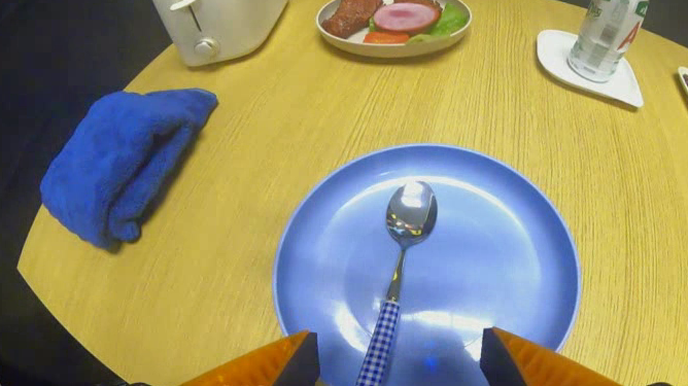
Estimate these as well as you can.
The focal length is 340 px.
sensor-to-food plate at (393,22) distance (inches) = 14.4
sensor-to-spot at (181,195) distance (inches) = 11.6
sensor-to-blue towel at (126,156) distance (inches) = 9.4
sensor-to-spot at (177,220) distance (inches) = 11.0
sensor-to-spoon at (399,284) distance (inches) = 8.2
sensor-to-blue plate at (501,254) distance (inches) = 8.3
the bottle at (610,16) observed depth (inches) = 8.6
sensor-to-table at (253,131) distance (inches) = 12.7
